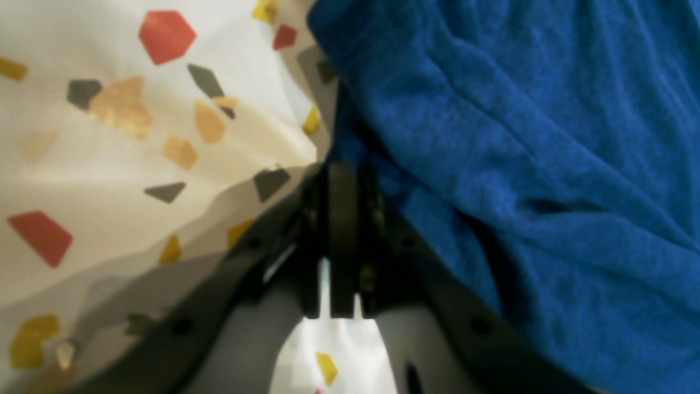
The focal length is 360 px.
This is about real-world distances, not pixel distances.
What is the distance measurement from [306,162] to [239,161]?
2.0cm

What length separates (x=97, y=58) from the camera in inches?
3.37

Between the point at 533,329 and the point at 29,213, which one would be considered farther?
the point at 533,329

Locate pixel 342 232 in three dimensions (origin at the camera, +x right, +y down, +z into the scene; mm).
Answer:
(-2, 10, 98)

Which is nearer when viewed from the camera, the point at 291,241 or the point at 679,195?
the point at 291,241

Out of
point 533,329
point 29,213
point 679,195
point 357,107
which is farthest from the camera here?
point 679,195

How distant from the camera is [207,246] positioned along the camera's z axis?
0.325 ft

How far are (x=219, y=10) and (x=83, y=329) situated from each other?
0.294ft

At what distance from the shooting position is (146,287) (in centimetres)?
9.3

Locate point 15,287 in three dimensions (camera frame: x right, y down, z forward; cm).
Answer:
(-7.8, 2.1, 8.0)

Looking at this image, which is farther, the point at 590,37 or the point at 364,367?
the point at 590,37

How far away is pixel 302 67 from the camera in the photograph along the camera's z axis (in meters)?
0.11

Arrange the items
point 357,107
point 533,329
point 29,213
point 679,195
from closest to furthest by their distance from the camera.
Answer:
point 29,213
point 357,107
point 533,329
point 679,195

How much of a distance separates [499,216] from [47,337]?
0.14 metres

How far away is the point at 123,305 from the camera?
90 millimetres

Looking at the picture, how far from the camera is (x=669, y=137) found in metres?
0.19

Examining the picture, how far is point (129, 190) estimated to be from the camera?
0.09m

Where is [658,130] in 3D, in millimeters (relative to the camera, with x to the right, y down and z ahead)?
(154, -33, 187)

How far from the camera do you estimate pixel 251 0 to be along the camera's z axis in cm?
10.1

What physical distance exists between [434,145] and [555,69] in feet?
0.27

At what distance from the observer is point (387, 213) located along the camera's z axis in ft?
0.32

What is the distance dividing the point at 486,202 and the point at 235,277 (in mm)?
94

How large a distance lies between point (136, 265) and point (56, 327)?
0.074 ft
